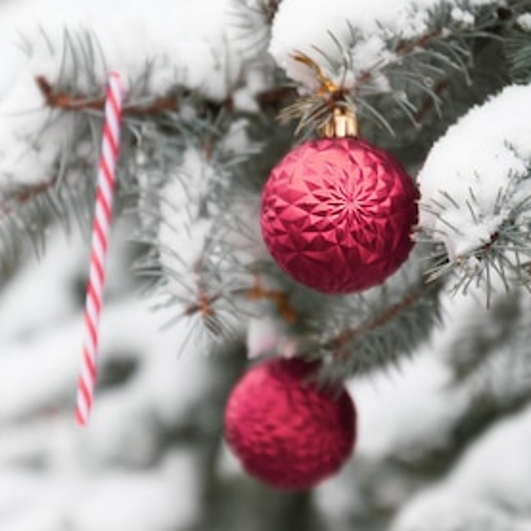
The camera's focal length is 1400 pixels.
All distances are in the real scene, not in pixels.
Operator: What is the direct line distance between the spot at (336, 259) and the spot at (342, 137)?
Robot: ~5 cm.
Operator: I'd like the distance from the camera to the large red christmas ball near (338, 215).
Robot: ~51 cm.
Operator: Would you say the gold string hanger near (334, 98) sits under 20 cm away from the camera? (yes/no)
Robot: No.
